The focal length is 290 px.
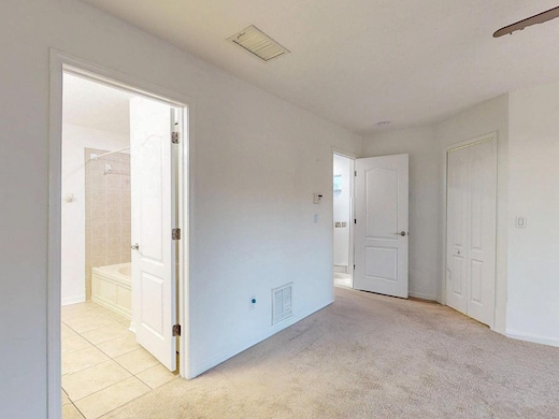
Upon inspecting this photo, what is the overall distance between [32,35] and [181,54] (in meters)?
0.88

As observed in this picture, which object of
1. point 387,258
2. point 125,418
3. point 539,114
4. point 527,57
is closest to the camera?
point 125,418

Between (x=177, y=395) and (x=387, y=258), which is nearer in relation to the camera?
(x=177, y=395)

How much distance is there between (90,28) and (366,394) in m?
2.91

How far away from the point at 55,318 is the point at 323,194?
9.51 feet

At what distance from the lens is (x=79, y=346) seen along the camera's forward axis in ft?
9.08

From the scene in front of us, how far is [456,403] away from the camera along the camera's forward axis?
1.94 metres

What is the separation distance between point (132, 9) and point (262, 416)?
8.47 feet

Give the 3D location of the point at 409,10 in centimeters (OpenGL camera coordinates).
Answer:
(75, 116, -168)

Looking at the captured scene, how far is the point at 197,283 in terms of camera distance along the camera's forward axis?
7.46 feet

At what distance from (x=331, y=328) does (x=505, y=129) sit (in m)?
2.76

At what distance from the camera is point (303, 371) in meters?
2.34

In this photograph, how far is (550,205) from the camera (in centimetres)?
277

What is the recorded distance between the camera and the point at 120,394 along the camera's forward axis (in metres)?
2.06

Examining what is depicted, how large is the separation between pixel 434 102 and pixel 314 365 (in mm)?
2985

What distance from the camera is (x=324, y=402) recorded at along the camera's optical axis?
196 cm

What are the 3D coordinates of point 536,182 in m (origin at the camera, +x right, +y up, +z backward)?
(2.53, 0.27, -2.83)

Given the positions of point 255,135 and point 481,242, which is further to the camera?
point 481,242

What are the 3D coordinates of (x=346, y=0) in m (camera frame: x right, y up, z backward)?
(0.37, 1.16, -1.60)

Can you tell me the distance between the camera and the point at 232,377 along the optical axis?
2247 millimetres

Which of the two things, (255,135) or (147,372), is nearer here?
(147,372)

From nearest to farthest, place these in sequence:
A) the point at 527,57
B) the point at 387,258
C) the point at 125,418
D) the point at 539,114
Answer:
the point at 125,418, the point at 527,57, the point at 539,114, the point at 387,258

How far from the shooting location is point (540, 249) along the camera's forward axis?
9.25 feet
